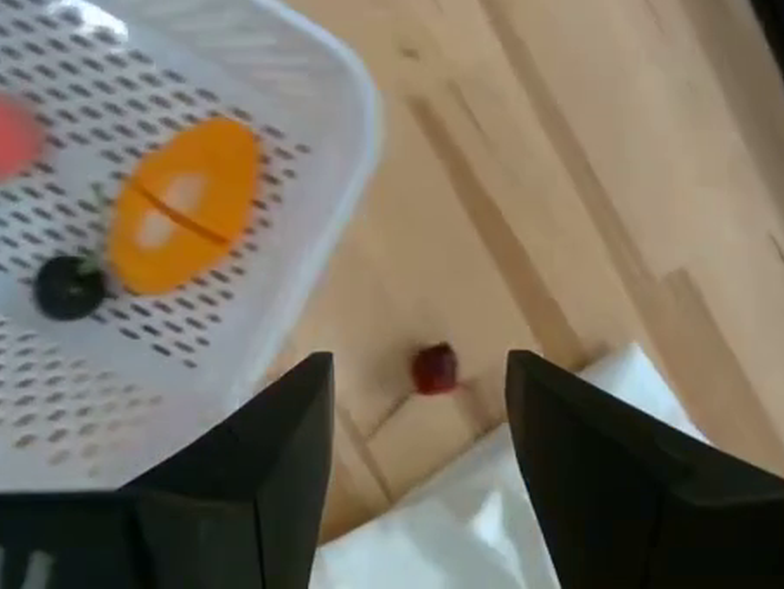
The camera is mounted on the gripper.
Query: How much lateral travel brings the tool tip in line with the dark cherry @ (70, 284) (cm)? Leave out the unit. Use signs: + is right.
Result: -12.6
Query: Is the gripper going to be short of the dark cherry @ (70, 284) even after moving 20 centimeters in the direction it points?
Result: no
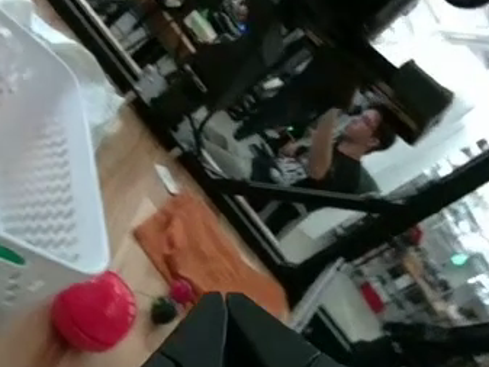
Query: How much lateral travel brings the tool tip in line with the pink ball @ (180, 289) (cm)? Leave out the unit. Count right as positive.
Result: -2.0
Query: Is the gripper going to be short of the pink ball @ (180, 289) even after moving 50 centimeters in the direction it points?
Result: no
